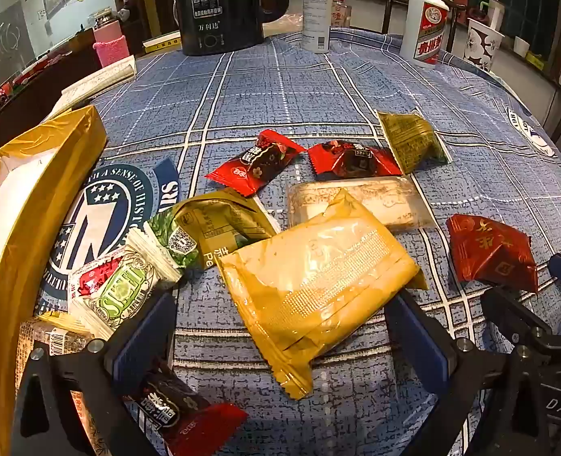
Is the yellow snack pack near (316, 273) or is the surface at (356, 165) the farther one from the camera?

The surface at (356, 165), it's more distant.

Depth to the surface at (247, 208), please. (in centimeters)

Estimated at 12 cm.

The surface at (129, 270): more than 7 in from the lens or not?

No

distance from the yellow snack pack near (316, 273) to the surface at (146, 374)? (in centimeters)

~8 cm

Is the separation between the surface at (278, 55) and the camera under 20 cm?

No

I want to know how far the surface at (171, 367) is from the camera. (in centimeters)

It's roughly 9 cm from the lens.

